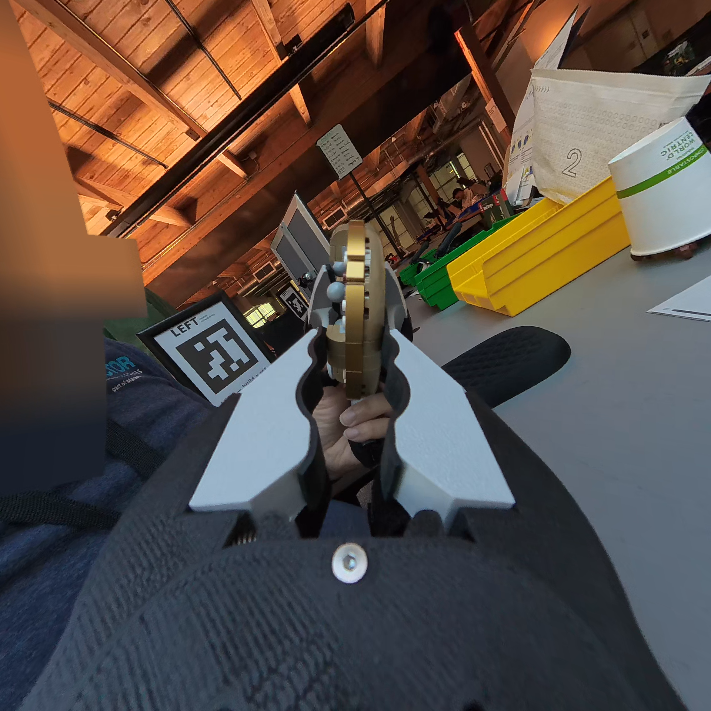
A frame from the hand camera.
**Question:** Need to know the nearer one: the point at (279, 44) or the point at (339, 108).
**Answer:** The point at (279, 44)

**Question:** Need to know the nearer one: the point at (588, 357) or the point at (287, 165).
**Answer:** The point at (588, 357)

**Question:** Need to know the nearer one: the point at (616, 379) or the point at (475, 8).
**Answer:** The point at (616, 379)

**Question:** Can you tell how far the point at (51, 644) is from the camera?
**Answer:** 11 cm

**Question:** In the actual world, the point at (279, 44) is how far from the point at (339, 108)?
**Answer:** 172 cm

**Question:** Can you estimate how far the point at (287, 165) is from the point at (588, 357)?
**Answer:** 552 cm

